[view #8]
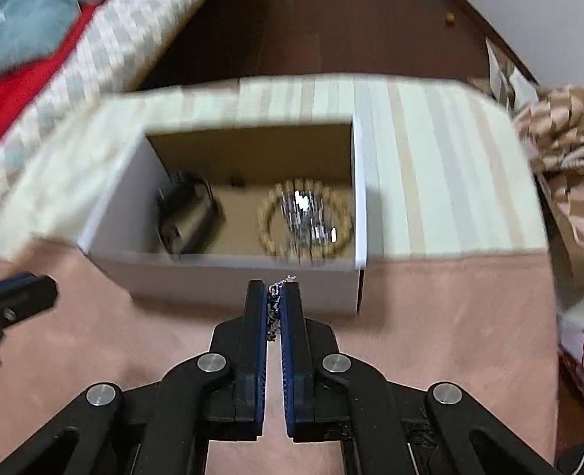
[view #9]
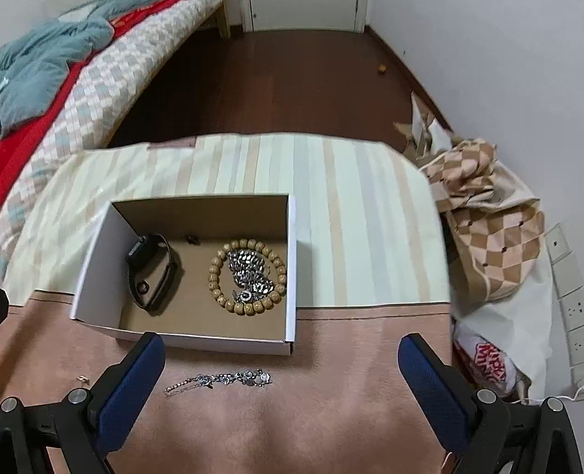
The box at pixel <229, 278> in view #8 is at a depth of 207mm.
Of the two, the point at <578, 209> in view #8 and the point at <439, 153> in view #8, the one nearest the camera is the point at <439, 153> in view #8.
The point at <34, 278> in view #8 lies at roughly 147mm from the camera.
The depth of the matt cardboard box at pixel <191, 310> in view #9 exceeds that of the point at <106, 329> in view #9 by 59mm.
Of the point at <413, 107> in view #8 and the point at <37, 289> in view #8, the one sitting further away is the point at <413, 107> in view #8.
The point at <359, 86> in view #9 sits 1260mm from the camera.
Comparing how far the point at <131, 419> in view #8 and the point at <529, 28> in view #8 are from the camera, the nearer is the point at <131, 419> in view #8.
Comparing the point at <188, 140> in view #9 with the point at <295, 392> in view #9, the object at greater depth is the point at <188, 140> in view #9.
